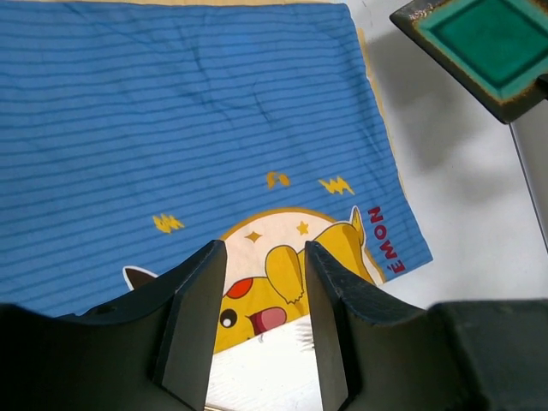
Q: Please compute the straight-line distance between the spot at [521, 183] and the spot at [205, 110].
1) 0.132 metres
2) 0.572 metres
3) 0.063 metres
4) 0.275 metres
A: 2
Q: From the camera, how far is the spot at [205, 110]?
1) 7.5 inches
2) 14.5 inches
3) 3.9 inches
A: 2
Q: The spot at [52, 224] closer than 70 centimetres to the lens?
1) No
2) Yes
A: 2
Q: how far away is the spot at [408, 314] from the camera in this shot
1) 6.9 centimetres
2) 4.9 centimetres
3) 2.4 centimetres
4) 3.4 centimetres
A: 1
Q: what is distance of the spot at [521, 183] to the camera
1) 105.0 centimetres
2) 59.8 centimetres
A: 2
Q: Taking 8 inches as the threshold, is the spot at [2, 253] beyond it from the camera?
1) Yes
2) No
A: 1
